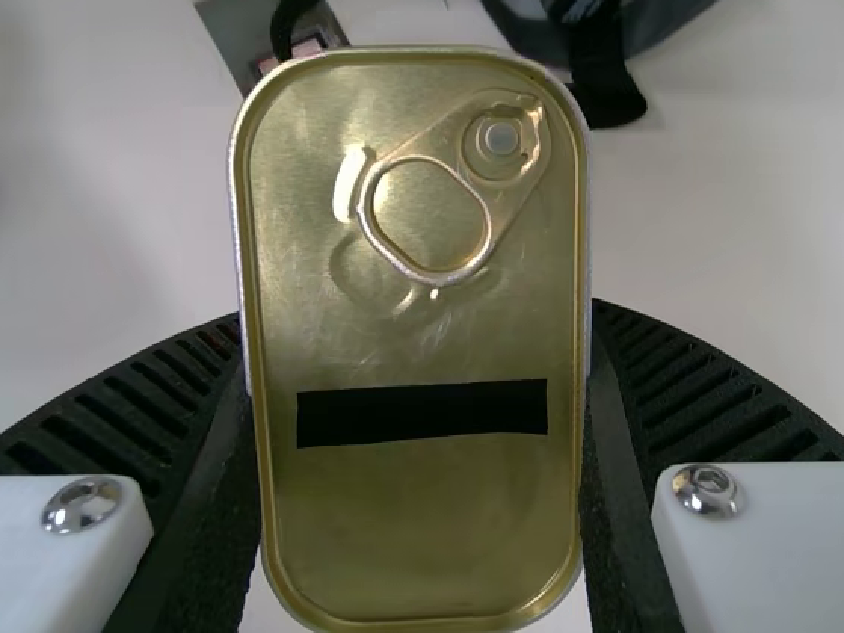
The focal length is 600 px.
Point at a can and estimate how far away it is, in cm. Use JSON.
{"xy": [409, 179], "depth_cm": 9.2}
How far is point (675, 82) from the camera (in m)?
0.30
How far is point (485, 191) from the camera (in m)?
0.09
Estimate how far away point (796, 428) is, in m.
0.08
